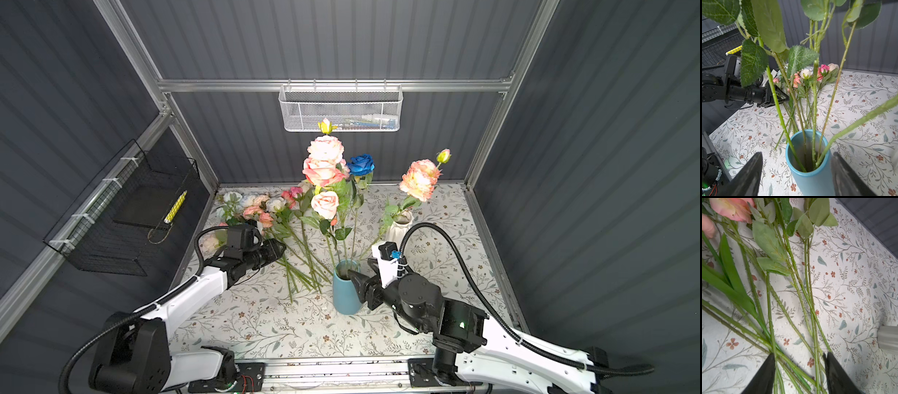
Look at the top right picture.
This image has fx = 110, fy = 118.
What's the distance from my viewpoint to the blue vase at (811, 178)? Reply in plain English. The distance between the camera and the blue vase at (811, 178) comes out to 15.4 cm.
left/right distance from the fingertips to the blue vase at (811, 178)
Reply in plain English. The left/right displacement of the blue vase at (811, 178) relative to the tool tip is 2.2 cm to the right.
